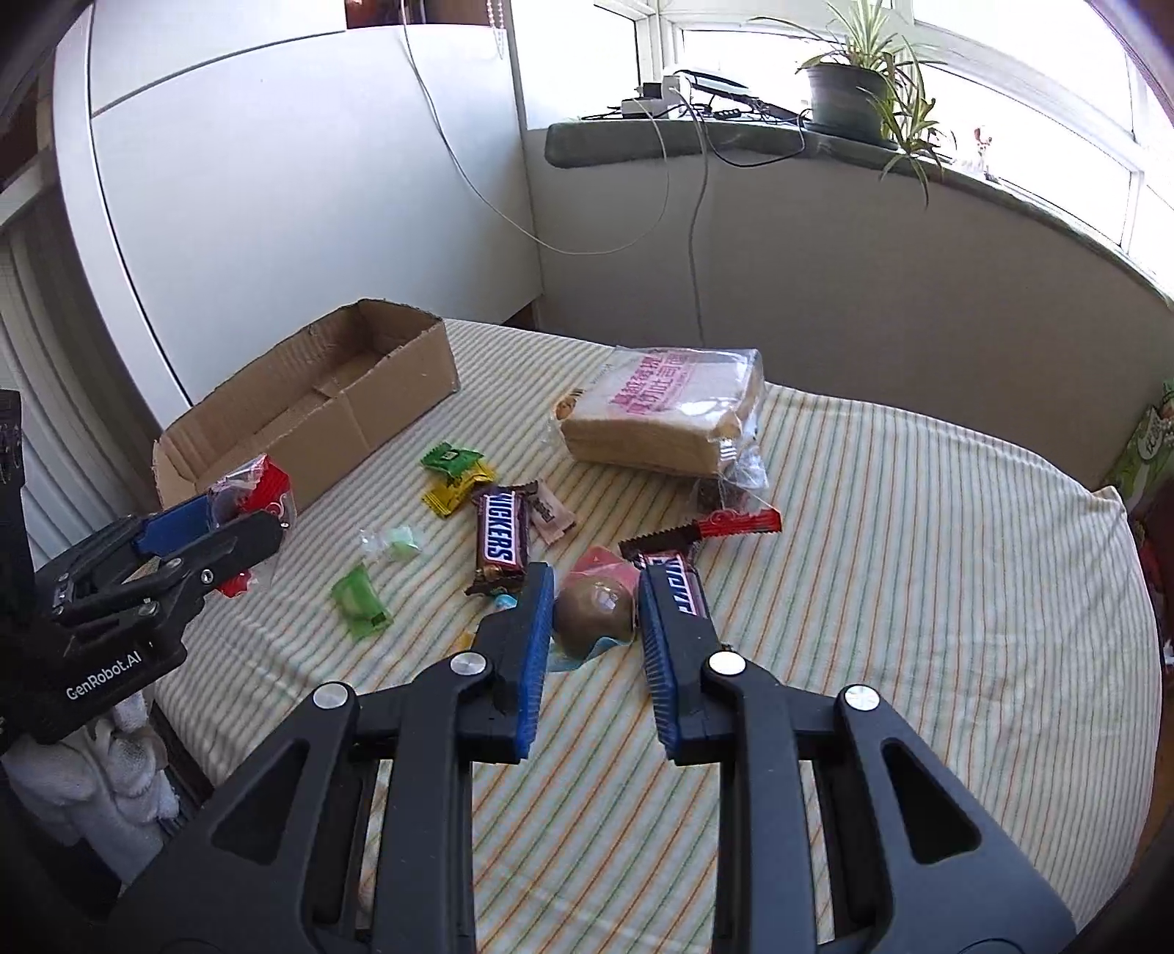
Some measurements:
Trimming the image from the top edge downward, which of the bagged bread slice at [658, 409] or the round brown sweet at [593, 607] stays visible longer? the round brown sweet
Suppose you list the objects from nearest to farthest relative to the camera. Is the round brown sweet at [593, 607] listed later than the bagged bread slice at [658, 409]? no
